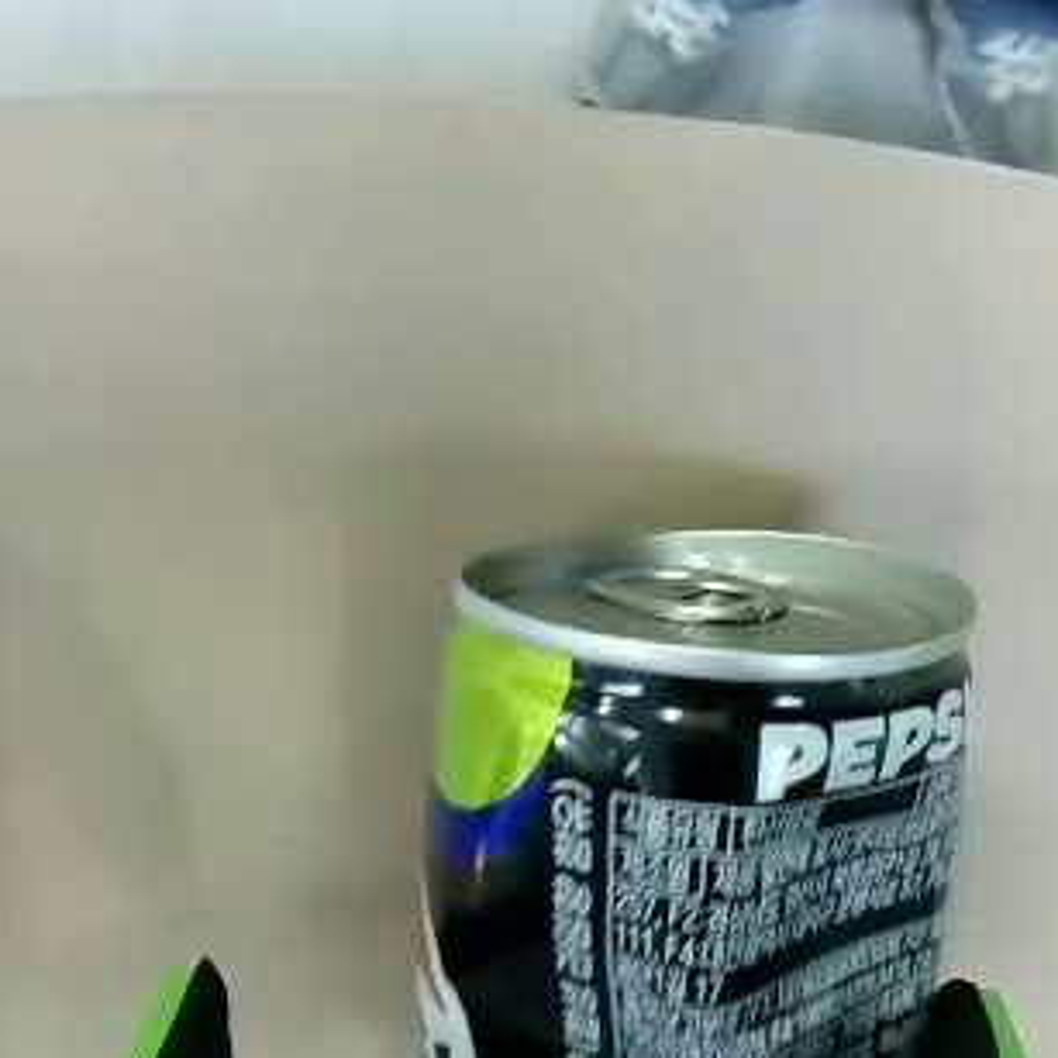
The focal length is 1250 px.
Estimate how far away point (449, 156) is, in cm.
12.8
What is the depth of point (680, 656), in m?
0.103
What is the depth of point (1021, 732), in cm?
15.1
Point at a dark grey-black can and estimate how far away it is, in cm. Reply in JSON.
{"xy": [704, 966], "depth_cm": 10.9}
